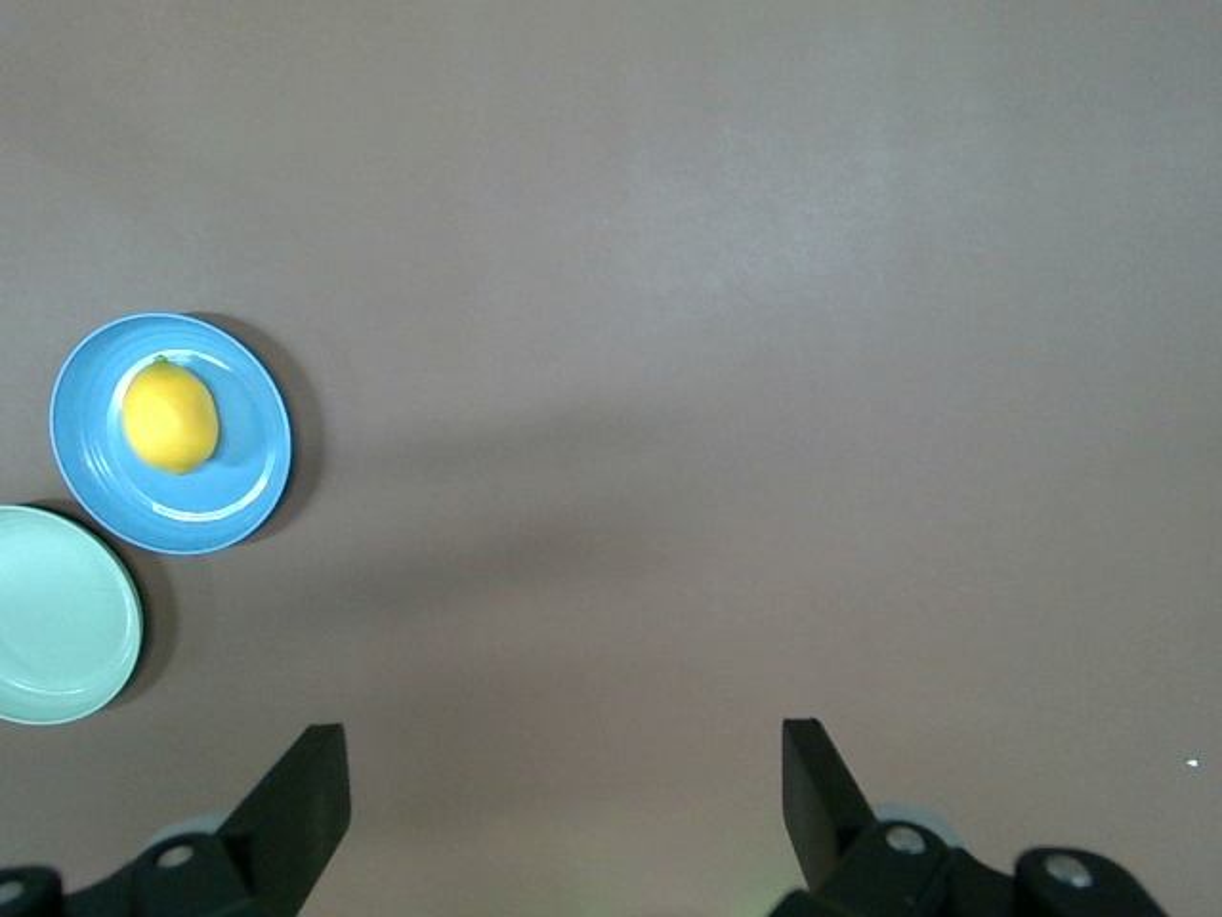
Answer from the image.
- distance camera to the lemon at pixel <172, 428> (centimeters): 55
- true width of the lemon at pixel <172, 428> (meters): 0.07
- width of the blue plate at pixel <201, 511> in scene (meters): 0.19
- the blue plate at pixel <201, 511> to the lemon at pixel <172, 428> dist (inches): 4
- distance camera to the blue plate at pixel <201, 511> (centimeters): 61
